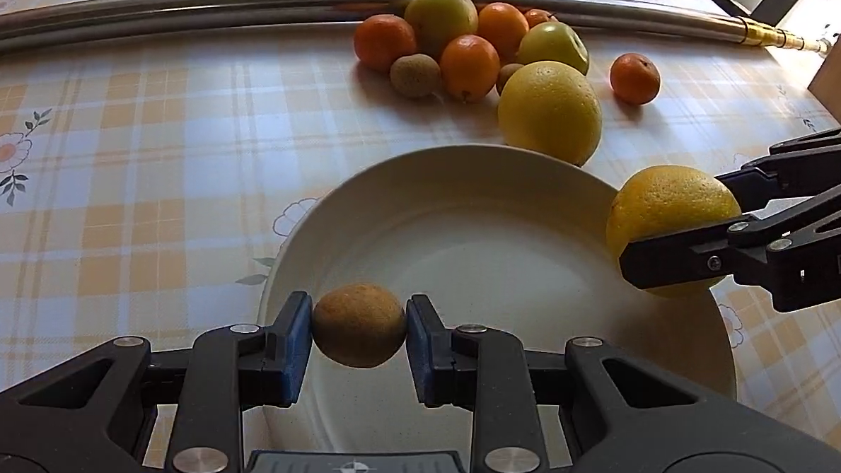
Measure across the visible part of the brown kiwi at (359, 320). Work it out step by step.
True size: about 2.4 cm
Edge pixels: (359, 283), (359, 368)
Apparent size = 368 - 283 = 85 px
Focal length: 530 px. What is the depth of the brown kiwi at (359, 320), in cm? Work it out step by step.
Distance from the camera = focal length * true size / apparent size = 530 * 2.4 / 85 = 15.0 cm
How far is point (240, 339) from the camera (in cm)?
10.3
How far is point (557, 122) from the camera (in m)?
0.249
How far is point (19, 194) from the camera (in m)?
0.227
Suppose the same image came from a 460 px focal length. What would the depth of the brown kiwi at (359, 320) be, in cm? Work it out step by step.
Distance from the camera = focal length * true size / apparent size = 460 * 2.4 / 85 = 13.0 cm
